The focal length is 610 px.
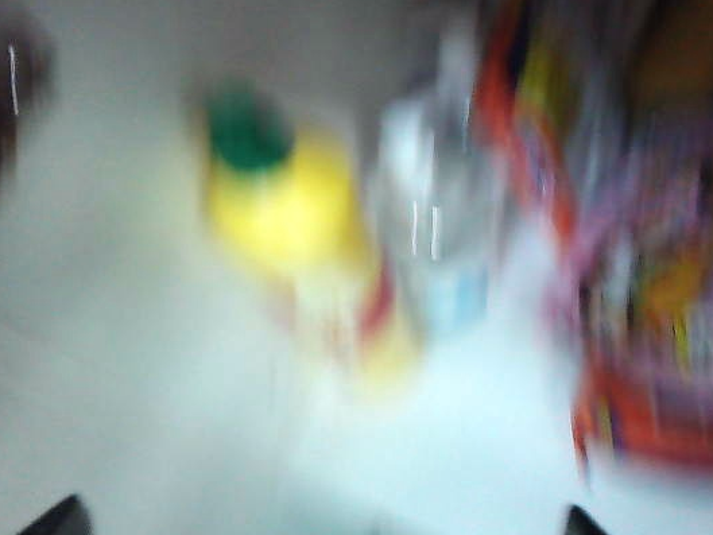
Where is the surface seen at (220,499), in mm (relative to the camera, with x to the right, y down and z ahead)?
(-69, 118, 312)

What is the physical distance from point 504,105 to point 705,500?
234 mm

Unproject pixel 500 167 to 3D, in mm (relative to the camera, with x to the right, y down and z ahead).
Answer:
(77, -53, 324)

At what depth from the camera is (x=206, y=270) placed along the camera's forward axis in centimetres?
27.5

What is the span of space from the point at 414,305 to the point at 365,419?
86 millimetres

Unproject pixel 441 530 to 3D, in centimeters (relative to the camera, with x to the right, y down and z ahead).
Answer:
(4.8, 15.0, 34.4)

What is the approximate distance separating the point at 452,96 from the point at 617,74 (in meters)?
0.175

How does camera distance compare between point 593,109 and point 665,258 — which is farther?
point 593,109

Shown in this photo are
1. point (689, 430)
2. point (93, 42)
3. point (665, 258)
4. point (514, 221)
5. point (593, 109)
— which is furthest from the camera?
point (593, 109)

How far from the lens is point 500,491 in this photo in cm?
34.6

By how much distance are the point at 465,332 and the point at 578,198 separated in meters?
0.106

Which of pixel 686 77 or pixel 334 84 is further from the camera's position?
pixel 686 77

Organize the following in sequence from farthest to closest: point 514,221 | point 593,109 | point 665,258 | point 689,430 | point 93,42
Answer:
point 593,109, point 514,221, point 665,258, point 689,430, point 93,42

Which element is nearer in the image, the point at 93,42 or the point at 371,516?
the point at 93,42

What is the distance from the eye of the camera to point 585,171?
0.361 m

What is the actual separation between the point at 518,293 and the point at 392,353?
0.102 m

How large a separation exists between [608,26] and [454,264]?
0.207 m

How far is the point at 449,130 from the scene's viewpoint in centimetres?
33.4

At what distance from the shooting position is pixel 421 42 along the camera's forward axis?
0.368 metres

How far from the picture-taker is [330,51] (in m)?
0.314

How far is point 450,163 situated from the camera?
0.336m

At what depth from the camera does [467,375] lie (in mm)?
387

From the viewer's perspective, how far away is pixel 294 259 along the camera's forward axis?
23.8 centimetres
